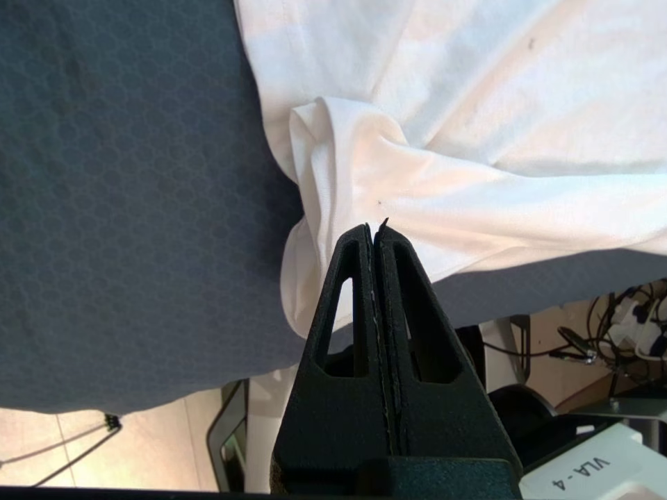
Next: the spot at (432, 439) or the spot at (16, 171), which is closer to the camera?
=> the spot at (432, 439)
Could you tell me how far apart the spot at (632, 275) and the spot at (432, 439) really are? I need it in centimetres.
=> 37.6 cm
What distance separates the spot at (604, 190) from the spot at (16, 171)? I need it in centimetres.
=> 29.7 cm
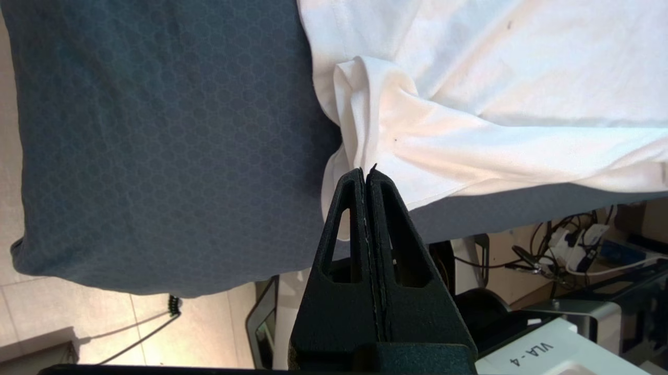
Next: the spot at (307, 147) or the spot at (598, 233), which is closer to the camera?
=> the spot at (307, 147)
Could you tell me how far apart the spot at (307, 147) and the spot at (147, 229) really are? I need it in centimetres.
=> 10.2 cm
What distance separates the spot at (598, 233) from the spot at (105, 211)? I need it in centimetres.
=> 149.7 cm
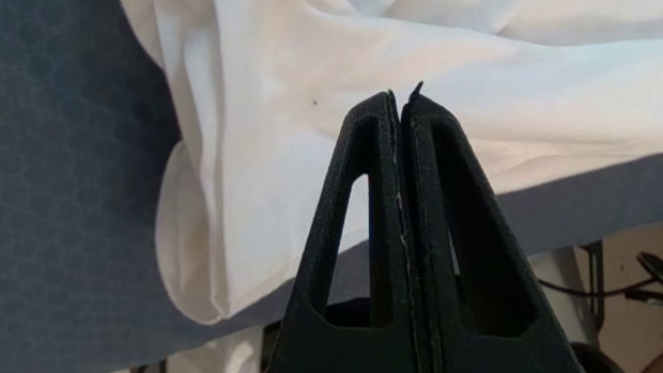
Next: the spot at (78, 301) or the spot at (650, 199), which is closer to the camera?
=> the spot at (78, 301)
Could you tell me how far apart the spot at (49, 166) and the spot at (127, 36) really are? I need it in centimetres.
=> 4.2 cm
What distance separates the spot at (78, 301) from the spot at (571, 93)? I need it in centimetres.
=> 17.7 cm
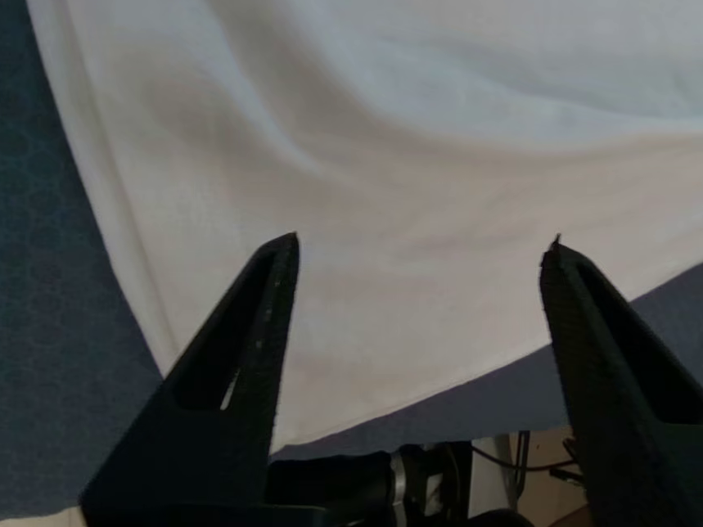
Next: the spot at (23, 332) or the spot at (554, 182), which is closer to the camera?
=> the spot at (23, 332)
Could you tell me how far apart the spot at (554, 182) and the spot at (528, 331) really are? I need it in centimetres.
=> 6.2 cm
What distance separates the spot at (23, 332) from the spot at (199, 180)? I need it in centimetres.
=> 5.9 cm
